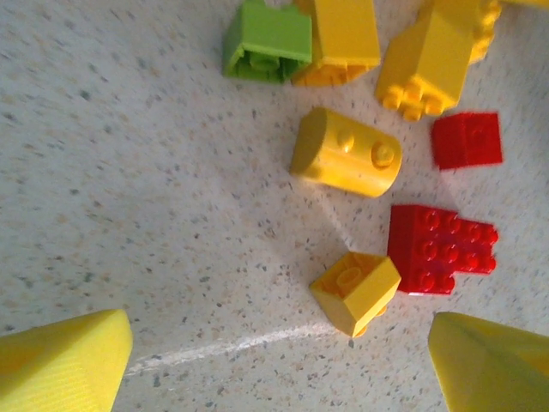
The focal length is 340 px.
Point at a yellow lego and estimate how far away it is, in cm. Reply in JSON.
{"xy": [341, 154], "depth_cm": 14.7}
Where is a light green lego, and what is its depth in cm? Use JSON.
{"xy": [268, 40], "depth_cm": 13.3}
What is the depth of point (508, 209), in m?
0.234
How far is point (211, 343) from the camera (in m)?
0.153
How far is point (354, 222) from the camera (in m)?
0.184
